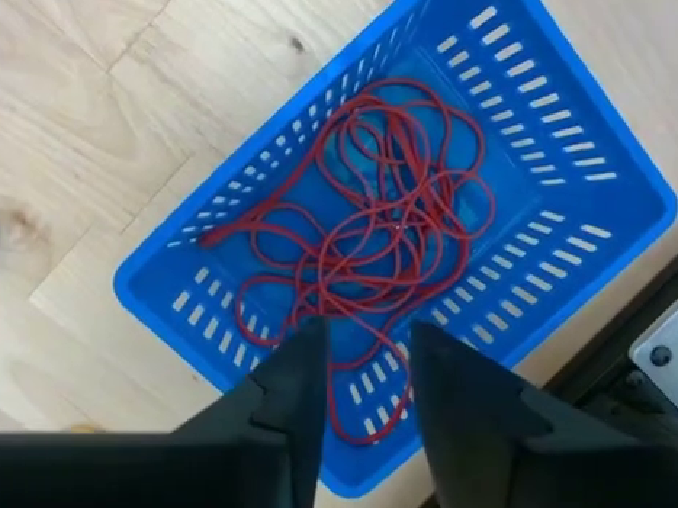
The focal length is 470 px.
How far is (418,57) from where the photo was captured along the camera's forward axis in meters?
0.189

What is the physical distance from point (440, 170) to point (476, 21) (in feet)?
0.196

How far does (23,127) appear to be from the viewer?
18.0cm

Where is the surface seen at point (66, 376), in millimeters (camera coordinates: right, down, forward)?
(-119, 53, 200)

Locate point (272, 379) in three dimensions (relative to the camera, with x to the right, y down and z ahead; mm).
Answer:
(-10, 20, 73)

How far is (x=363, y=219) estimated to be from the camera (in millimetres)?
201

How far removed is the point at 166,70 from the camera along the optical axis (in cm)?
18.2

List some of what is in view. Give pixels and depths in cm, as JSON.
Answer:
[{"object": "blue basket", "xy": [654, 195], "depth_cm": 15.6}]

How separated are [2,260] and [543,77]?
216 mm

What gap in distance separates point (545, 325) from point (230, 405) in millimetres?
128

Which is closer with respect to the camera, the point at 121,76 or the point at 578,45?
the point at 121,76

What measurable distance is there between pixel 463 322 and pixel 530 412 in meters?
0.126

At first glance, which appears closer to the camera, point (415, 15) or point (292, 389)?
point (292, 389)

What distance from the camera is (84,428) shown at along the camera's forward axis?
20.6 centimetres

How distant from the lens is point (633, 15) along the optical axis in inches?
7.94

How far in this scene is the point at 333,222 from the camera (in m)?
0.200

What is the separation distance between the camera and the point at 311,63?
189 mm

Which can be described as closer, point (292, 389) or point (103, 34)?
point (292, 389)
